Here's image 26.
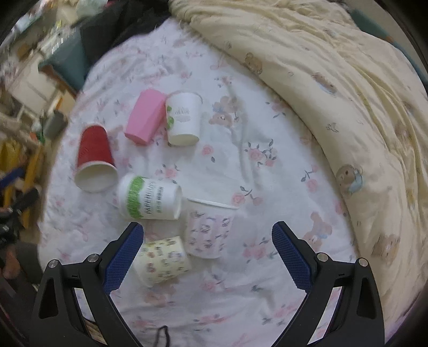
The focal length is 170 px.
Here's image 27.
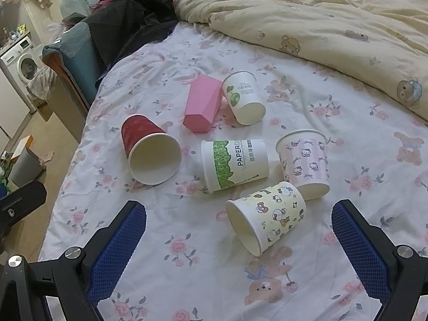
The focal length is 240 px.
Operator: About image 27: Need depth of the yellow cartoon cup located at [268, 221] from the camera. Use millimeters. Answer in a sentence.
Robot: In camera coordinates, the yellow cartoon cup located at [268, 221] has a depth of 226 millimetres.
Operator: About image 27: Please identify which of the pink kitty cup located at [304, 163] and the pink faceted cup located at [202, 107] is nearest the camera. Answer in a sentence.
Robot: Of the pink faceted cup located at [202, 107] and the pink kitty cup located at [304, 163], the one nearer the lens is the pink kitty cup.
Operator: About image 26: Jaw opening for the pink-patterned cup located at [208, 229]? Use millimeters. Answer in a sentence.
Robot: The real-world width of the pink-patterned cup located at [208, 229] is close to 56 millimetres.
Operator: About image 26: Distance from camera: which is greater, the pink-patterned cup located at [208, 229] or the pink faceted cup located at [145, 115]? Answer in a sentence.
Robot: When the pink-patterned cup located at [208, 229] and the pink faceted cup located at [145, 115] are compared by camera distance, the farther is the pink faceted cup.
